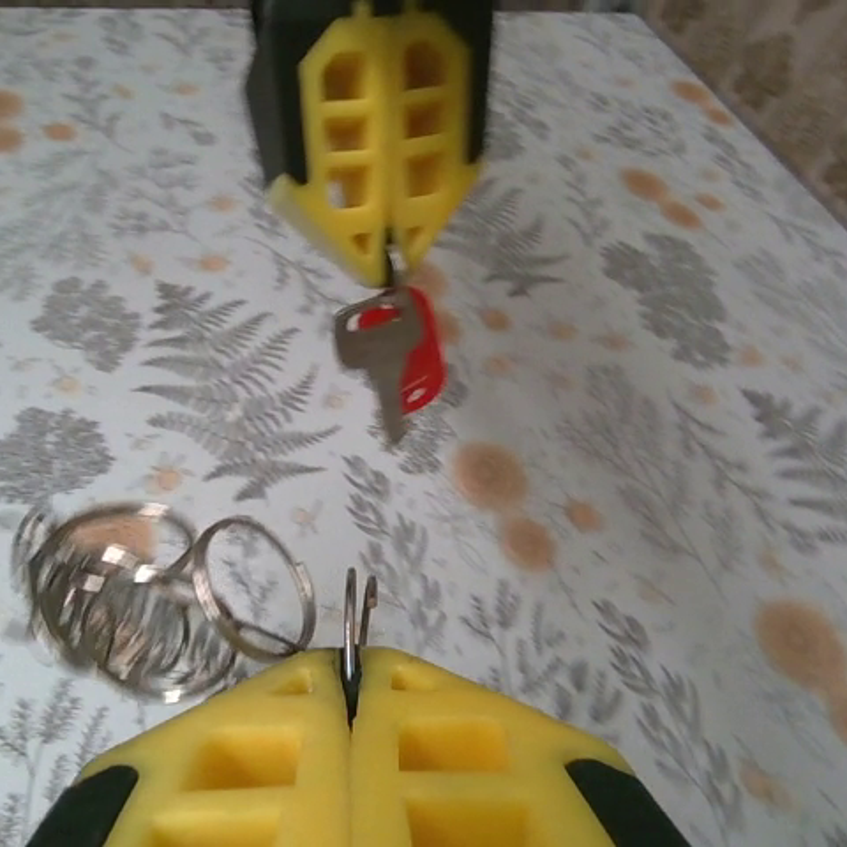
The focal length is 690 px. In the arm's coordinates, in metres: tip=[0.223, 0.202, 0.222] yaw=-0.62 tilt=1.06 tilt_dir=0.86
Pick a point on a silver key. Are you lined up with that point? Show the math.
Silver key: pixel (380, 348)
Where the gripper would land if lowered straight down: (255, 830)
Error right in the image ≈ 0.018 m
Error up in the image ≈ 0.099 m
Image right, in the arm's axes = (cos(yaw), sin(yaw)) = (cos(-0.62), sin(-0.62)) = (0.814, -0.581)
Image up, in the arm's axes = (-sin(yaw), cos(yaw)) = (0.581, 0.814)
Move = error right × image right + error up × image up = 0.018 × (0.814, -0.581) + 0.099 × (0.581, 0.814) = (0.072, 0.070) m
Target = tip + move = (0.223, 0.202) + (0.072, 0.070) = (0.295, 0.272) m
Length of the move = √(0.072² + 0.070²) = 0.100 m
Lined up (within 0.02 m)? 0.100 ≥ 0.02, so no
